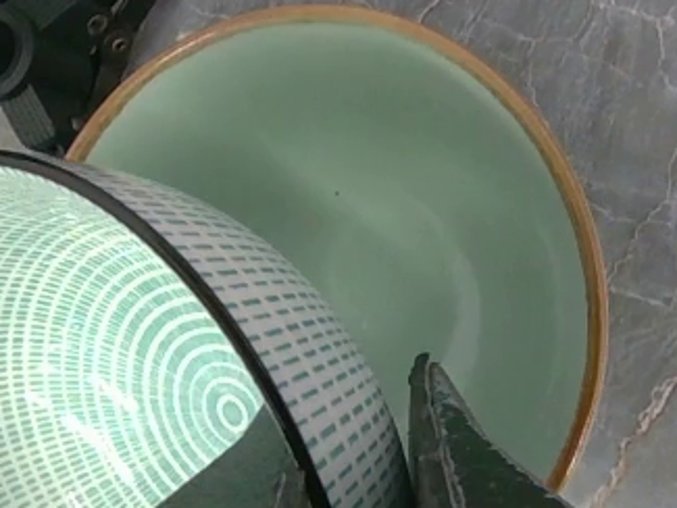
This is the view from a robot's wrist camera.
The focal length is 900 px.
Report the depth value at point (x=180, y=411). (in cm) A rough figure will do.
It's about 16 cm away.
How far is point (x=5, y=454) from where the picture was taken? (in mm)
Maybe 166 mm.
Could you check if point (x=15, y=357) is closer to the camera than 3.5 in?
No.
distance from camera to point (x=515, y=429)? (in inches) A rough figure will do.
7 in or so.
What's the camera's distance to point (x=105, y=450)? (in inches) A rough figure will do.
It's 7 in away.
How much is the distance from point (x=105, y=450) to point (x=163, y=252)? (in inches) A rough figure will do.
That's roughly 3 in.
